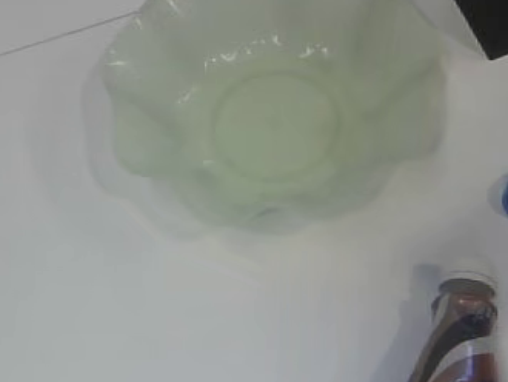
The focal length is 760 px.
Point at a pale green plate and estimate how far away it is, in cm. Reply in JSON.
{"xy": [270, 79], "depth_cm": 55.3}
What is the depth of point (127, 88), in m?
0.509
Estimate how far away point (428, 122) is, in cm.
49.8
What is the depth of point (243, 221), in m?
0.514
